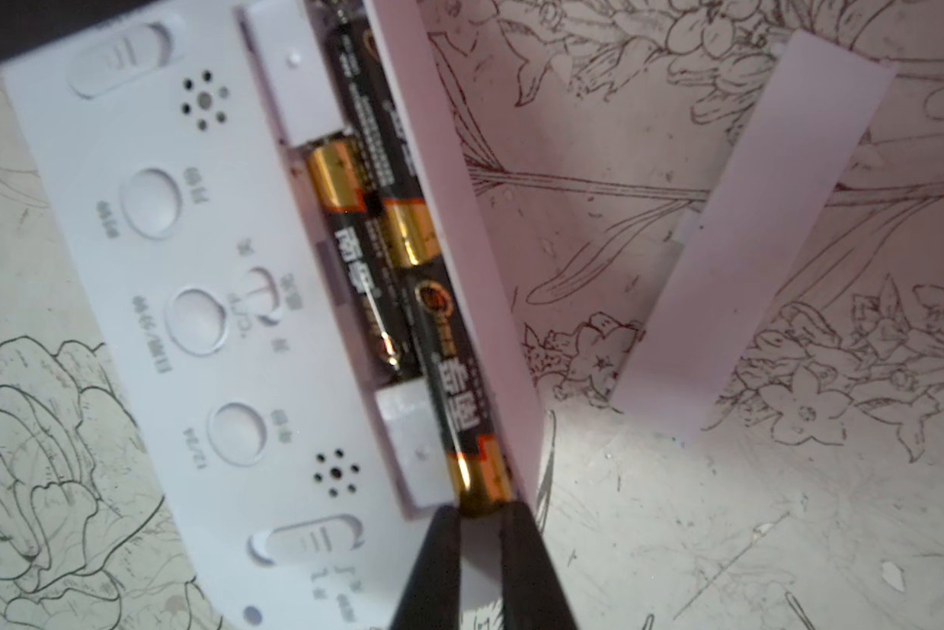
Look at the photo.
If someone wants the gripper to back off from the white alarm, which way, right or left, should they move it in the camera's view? right
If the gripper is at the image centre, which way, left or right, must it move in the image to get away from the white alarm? right
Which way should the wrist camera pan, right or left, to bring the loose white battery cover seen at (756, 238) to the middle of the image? right
